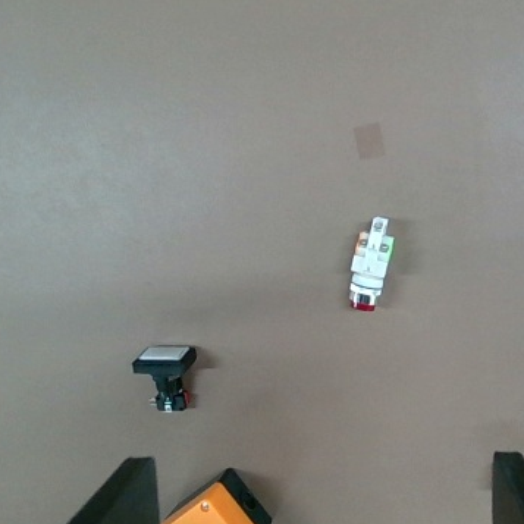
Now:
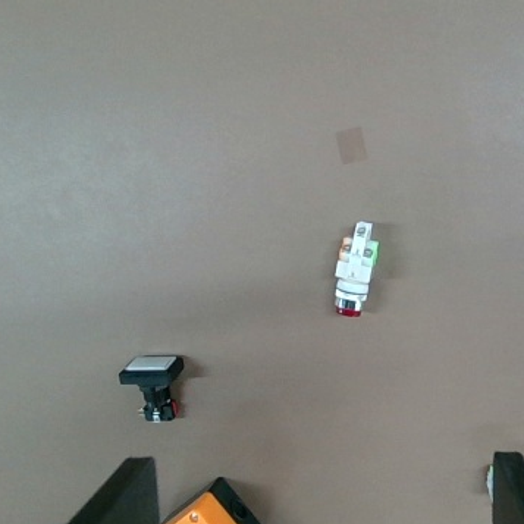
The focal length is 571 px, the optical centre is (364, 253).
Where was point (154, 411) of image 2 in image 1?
[166, 401]
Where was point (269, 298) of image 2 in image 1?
[283, 291]
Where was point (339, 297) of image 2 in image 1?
[354, 291]
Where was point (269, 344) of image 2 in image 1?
[282, 336]
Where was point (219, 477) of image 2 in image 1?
[229, 468]
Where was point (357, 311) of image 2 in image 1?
[371, 306]
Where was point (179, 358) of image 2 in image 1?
[192, 349]
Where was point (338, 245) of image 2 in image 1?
[354, 240]
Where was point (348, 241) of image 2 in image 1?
[365, 236]
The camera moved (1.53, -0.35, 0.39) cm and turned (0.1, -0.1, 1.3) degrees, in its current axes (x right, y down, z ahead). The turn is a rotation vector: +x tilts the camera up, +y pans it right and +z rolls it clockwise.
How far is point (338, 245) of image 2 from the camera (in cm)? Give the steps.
Same point in image 1: (354, 240)
Lens distortion: small
Without the rotation = (354, 240) rotated by (-0.1, 0.1, -1.3) degrees = (355, 241)
Shift in x = 355 - 338 = 17 px
Pixels from centre = 355 - 364 = -9 px
Depth = (focal length * move right - pixels from centre * move ahead) / shift = (571 * 1.53 - (-9) * 0.39) / 17 = (873.63 - (-3.51)) / 17 = 877.14 / 17 = 51.6 cm
